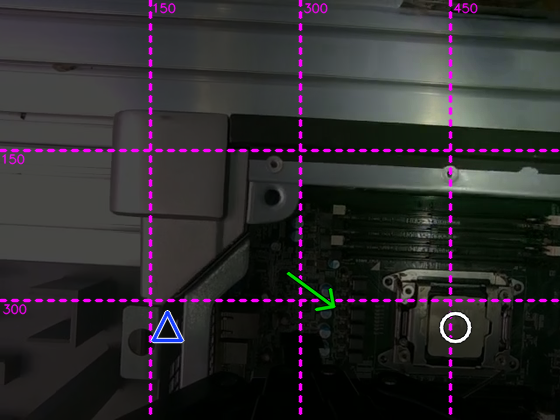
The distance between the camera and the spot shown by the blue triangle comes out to 11 centimeters.
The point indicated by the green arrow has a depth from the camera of 25 centimeters.
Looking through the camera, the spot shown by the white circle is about 24 centimeters away.
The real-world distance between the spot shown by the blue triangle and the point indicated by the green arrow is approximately 16 centimeters.
